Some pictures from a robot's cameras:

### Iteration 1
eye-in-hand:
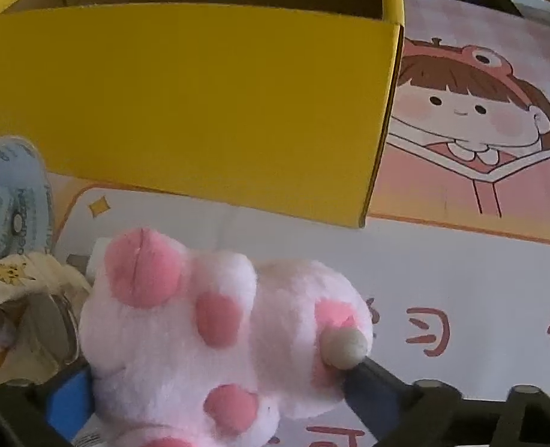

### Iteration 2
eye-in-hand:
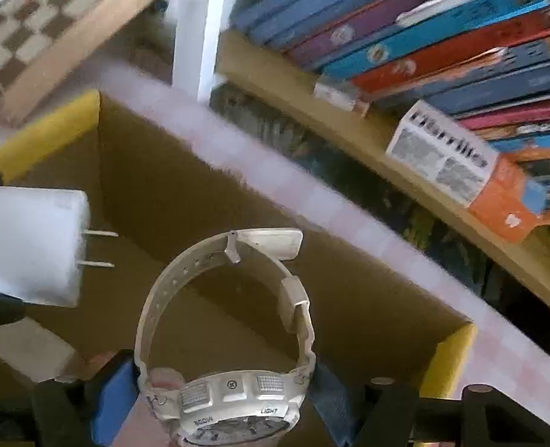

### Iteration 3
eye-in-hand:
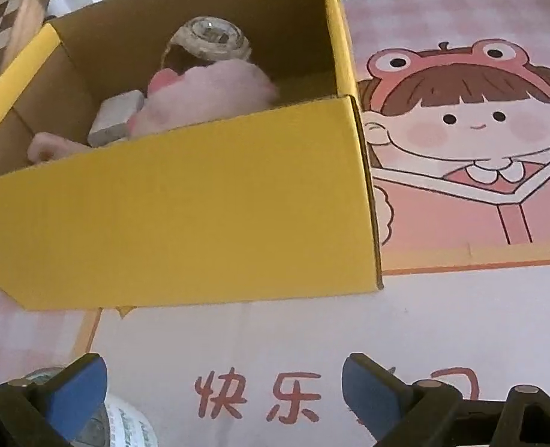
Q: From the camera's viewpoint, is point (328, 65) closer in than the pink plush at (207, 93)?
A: No.
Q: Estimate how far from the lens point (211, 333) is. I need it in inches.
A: 9.1 inches.
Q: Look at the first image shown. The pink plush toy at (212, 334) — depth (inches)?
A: 4.6 inches.
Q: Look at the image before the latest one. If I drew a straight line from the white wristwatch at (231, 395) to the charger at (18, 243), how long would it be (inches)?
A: 3.7 inches.
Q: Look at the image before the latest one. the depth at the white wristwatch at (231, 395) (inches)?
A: 4.6 inches.
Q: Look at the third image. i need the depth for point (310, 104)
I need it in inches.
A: 5.4 inches.
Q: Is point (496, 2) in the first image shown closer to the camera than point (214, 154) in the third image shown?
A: No.
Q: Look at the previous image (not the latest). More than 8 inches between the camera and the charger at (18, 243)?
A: No.
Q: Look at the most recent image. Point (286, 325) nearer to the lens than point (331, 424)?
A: No.
